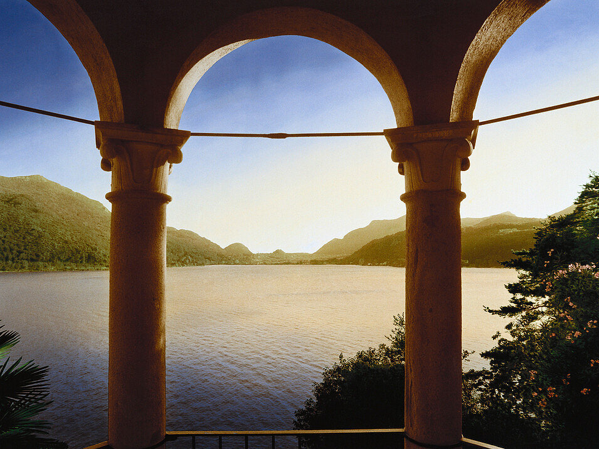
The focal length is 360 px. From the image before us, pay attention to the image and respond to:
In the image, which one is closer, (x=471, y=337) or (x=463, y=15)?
(x=463, y=15)

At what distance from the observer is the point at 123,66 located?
12.1ft

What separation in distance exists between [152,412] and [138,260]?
1.54m

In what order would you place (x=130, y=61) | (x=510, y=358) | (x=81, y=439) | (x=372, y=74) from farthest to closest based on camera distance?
(x=81, y=439)
(x=510, y=358)
(x=372, y=74)
(x=130, y=61)

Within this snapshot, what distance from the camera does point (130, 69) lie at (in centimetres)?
369

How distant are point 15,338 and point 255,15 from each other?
4377 mm

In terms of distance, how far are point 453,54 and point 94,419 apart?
51.5 m

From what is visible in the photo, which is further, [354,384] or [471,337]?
[471,337]

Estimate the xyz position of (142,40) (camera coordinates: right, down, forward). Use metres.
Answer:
(-1.67, -1.95, 3.72)

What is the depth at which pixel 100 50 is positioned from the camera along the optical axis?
3.72 m

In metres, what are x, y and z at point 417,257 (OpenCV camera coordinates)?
(1.21, 0.34, 3.73)

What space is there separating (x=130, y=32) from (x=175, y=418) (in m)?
44.4

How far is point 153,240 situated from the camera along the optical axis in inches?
145

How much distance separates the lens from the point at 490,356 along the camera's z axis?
22835mm

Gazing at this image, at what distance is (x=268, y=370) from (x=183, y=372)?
41.3 ft

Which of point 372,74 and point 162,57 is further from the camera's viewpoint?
point 372,74

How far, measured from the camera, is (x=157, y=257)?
368 cm

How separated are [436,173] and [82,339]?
82.1 m

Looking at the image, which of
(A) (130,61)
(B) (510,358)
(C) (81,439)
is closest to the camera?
(A) (130,61)

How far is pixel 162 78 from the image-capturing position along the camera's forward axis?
12.3ft

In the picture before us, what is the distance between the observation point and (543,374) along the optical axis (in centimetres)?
1664

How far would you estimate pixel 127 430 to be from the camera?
3.44 m

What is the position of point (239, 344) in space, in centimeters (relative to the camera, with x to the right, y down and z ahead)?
(-1120, 2226, 6576)
